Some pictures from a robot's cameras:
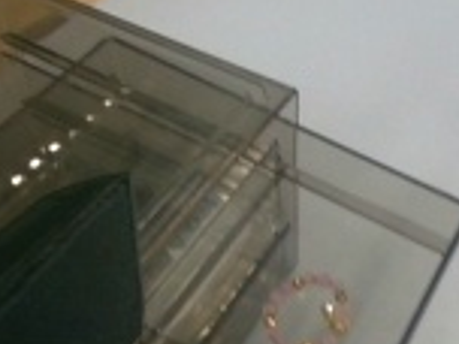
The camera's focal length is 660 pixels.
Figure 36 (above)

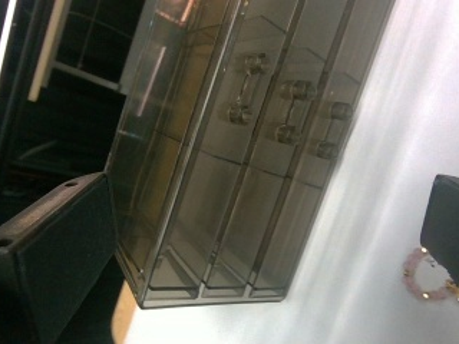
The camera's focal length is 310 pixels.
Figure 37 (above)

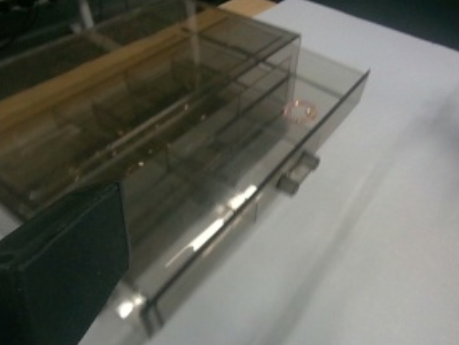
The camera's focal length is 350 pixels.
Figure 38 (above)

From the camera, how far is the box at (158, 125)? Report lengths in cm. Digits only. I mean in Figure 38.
20.4
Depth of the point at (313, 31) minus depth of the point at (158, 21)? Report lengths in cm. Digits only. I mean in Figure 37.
-7.6
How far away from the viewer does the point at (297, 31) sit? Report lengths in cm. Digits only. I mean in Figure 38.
52.2
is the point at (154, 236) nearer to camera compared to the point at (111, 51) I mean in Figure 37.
Yep
